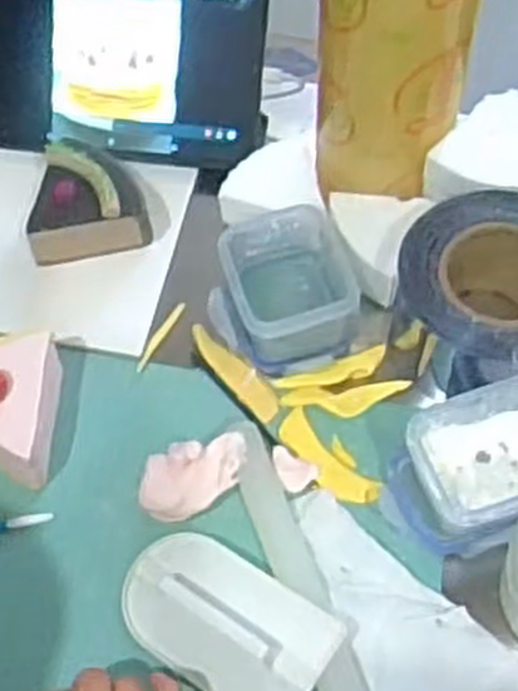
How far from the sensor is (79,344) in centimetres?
72.9

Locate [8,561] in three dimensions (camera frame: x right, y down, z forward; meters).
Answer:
(-0.169, 0.145, 0.649)

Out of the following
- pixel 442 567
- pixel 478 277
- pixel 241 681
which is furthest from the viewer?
pixel 478 277

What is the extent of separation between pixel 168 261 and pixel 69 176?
0.098m

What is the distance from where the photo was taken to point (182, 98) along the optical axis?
31.23 inches

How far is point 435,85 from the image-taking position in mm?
678

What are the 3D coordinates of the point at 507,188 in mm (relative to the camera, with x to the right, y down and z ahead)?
(178, -112, 717)

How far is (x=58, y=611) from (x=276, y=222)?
1.056 ft

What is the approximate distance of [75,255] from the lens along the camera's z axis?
0.746m

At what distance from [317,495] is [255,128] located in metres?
0.304

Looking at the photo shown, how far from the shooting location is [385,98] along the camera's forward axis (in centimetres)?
67.9

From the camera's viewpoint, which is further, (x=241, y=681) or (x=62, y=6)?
(x=62, y=6)

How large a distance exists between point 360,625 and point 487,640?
0.259ft

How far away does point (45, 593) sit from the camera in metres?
0.636

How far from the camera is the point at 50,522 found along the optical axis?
66.2 centimetres

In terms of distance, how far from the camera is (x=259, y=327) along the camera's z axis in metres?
0.675

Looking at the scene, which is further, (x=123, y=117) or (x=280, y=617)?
(x=123, y=117)

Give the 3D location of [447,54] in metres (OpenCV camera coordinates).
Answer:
(0.123, -0.189, 0.656)

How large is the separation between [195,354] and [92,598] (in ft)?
0.632

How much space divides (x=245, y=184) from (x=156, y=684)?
391 millimetres

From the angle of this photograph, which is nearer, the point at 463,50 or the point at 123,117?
the point at 463,50

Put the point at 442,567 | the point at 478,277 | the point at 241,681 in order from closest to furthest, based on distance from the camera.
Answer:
the point at 241,681, the point at 442,567, the point at 478,277

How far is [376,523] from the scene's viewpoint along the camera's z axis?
0.659 meters
